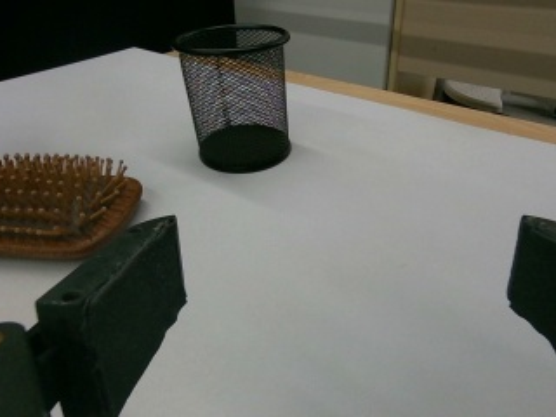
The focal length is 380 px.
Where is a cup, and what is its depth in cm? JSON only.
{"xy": [235, 96], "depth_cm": 27.8}
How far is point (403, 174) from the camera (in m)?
0.309
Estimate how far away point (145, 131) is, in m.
0.382
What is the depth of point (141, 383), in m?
0.168
